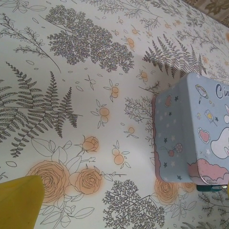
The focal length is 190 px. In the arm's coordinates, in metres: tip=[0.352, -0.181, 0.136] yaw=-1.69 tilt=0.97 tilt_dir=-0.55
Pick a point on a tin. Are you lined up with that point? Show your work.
Tin: pixel (216, 133)
Spot straight below the gripper: (74, 188)
Error right in the image: about 0.135 m
Error up in the image: about 0.056 m
Image right, in the arm's axes = (cos(yaw), sin(yaw)) = (cos(-1.69), sin(-1.69)) = (-0.119, -0.993)
Image up, in the arm's axes = (-sin(yaw), cos(yaw)) = (0.993, -0.119)
Move = error right * image right + error up * image up = 0.135 * (-0.119, -0.993) + 0.056 * (0.993, -0.119) = (0.040, -0.141) m
Goal = tip + move = (0.352, -0.181) + (0.040, -0.141) = (0.392, -0.322) m
Distance to move = sqrt(0.040^2 + (-0.141)^2) = 0.147 m
Lined up (within 0.02 m)? 0.147 >= 0.02, so no
